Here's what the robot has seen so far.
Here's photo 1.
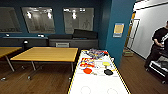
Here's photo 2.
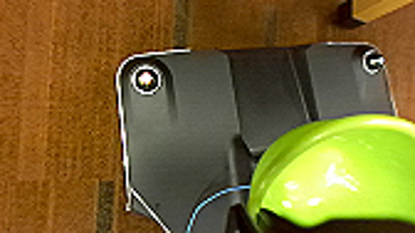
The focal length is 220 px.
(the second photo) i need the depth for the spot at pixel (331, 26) 890 mm
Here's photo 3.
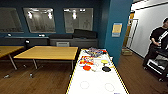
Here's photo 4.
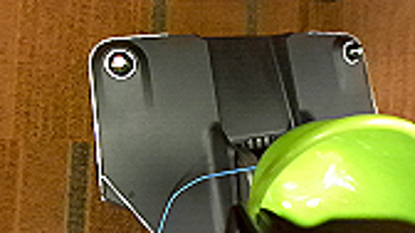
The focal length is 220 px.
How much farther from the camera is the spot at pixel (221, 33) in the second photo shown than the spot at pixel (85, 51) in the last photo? 119 mm
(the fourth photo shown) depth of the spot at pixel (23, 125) 617 mm
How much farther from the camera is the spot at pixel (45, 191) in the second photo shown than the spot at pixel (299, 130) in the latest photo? 514 mm
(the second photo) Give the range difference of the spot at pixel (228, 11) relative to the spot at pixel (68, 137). 131 mm
